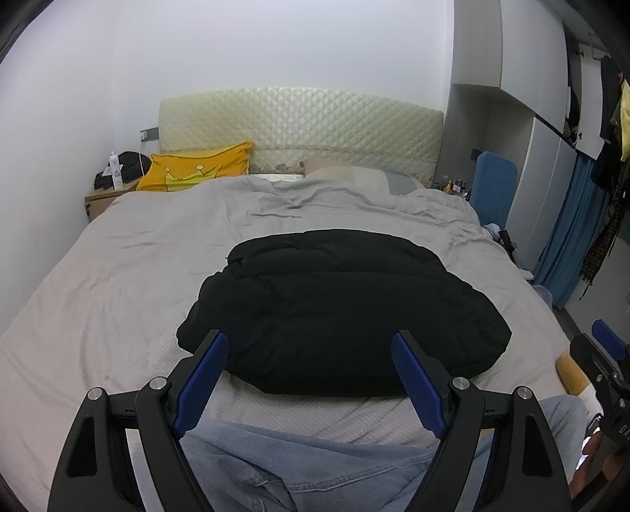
The white bottle @ (114, 167) and the pale pillow @ (354, 177) are 1289 millimetres apart.
In this image, the depth of the black padded jacket @ (345, 308) is roughly 340 millimetres.
The direct distance between the cream quilted headboard @ (301, 129) and the black padded jacket @ (345, 308) works out to 1214 millimetres.
The camera sees the pale pillow @ (354, 177) at a depth of 1133 millimetres.
Going straight from the bed @ (113, 285) to the point at (282, 62) covers 1360 millimetres.
The direct distance between the yellow pillow @ (198, 167) and the point at (436, 334) works out to 1275 millimetres.
A straight line from the point at (114, 168) to the point at (196, 133) would be 519 millimetres long.
